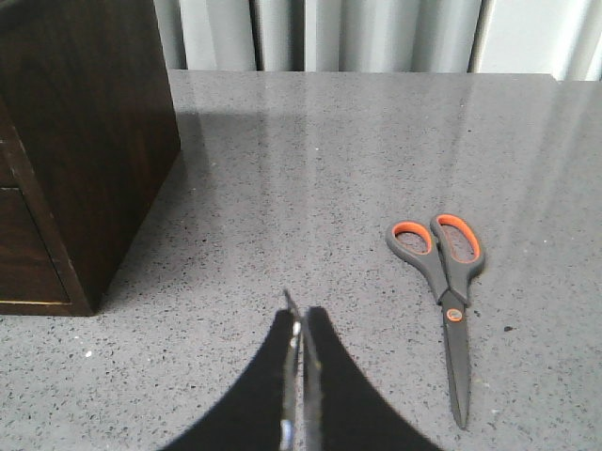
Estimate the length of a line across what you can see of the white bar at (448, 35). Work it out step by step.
Actual size ≈ 8.3 cm
Edges: (416, 31), (473, 39)
Size in the image = √((473 - 416)² + (39 - 31)²) = 58 px
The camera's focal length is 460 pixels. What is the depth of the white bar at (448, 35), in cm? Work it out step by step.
Distance = focal length × actual size / size in the image = 460 × 8.3 / 58 = 65.8 cm
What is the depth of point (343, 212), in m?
0.436
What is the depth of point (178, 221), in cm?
42.8
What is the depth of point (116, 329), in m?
0.330
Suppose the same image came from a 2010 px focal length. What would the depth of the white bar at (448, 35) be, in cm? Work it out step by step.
Distance = focal length × actual size / size in the image = 2010 × 8.3 / 58 = 287.6 cm
